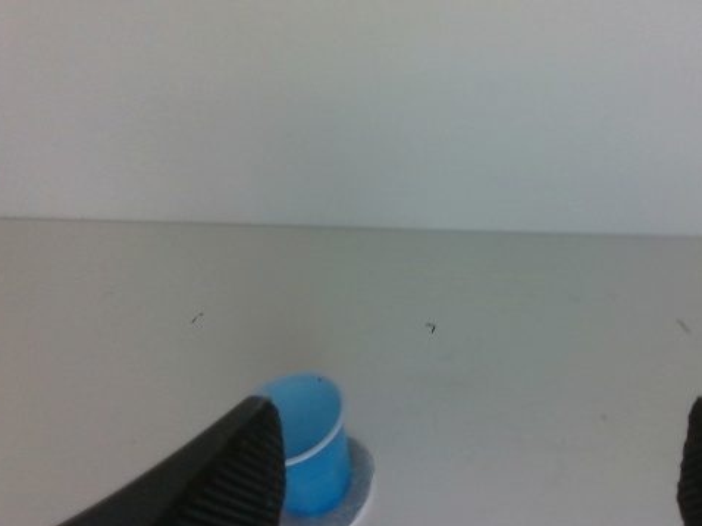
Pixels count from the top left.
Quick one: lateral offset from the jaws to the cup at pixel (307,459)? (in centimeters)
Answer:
9.3 centimeters to the left
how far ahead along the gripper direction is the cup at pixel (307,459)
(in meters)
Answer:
~0.232 meters
